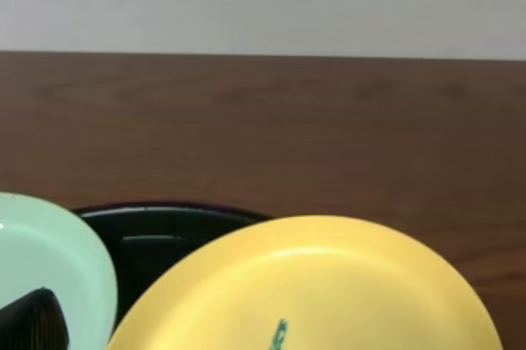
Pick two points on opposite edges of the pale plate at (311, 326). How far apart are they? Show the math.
True size ≈ 17.4 cm
Opposite edges: (122, 322), (492, 322)
Apparent size = 492 - 122 = 370 px
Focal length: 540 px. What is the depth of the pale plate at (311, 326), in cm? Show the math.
Depth = focal length * true size / apparent size = 540 * 17.4 / 370 = 25.4 cm
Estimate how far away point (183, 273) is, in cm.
28.5
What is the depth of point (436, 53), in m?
0.60
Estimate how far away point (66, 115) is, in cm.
50.0
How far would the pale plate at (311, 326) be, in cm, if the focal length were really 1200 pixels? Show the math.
Depth = focal length * true size / apparent size = 1200 * 17.4 / 370 = 56.4 cm
